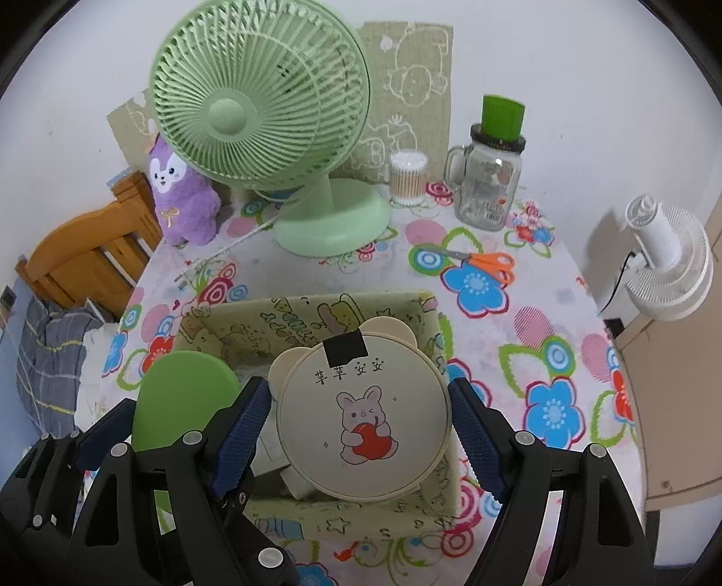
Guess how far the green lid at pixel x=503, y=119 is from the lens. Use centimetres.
22.8 cm
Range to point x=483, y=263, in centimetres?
32.2 cm
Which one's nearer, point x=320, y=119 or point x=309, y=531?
point x=309, y=531
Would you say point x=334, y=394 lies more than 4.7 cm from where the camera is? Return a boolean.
true
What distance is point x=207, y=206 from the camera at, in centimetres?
36.7 cm
